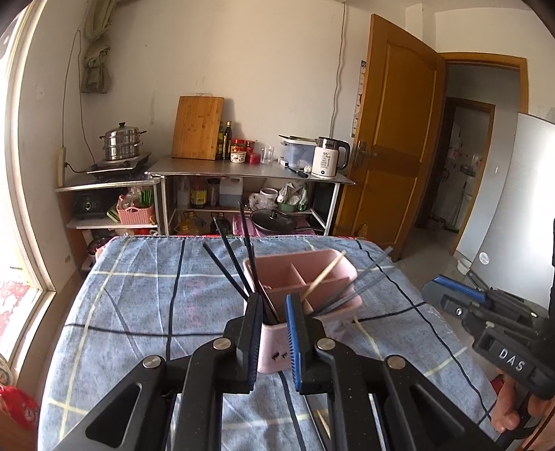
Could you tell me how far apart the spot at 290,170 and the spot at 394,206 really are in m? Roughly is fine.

0.9 m

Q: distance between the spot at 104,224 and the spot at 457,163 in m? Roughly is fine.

4.3 m

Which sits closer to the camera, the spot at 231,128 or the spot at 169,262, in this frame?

the spot at 169,262

